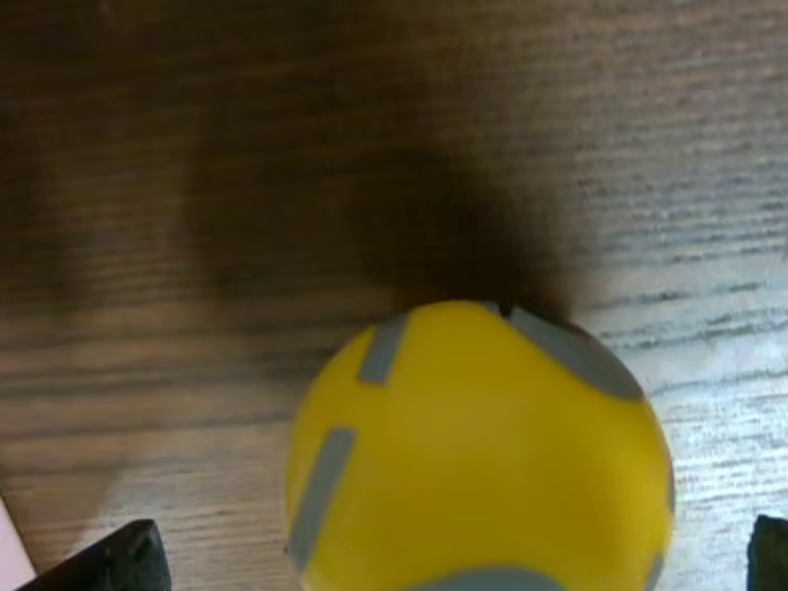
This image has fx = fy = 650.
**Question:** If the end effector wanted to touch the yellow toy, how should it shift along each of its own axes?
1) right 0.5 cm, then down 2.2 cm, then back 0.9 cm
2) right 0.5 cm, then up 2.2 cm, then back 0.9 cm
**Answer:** 2

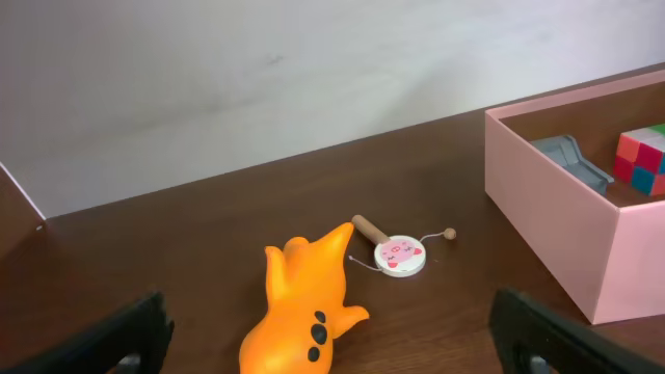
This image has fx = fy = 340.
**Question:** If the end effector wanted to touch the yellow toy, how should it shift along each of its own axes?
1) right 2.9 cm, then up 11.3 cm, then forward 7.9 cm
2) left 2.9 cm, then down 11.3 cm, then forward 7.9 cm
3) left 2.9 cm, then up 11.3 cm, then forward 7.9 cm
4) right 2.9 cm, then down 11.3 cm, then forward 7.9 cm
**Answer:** 2

